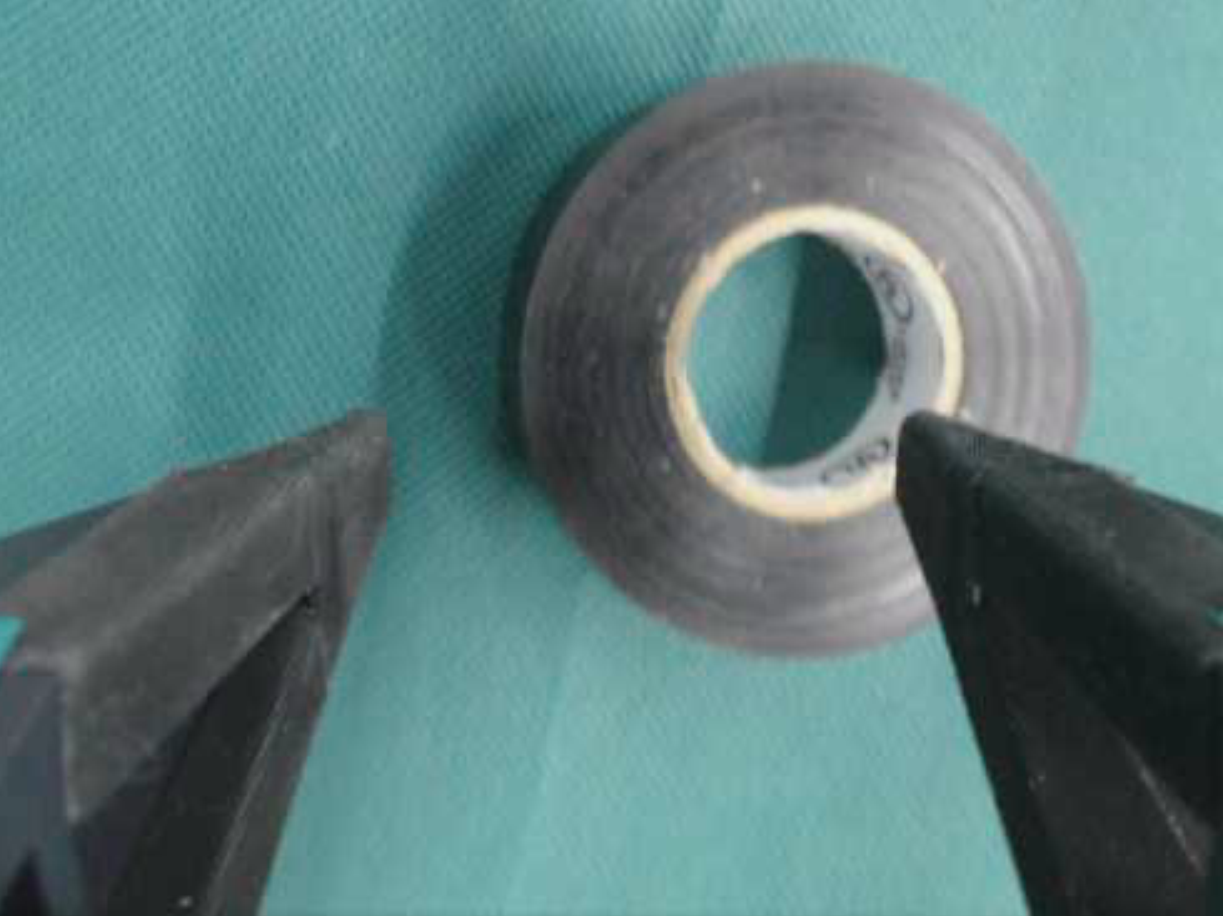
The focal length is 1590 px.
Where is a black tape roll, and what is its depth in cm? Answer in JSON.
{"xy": [784, 560], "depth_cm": 19.0}
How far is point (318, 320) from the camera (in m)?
0.193
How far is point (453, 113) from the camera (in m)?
0.194
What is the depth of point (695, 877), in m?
0.211
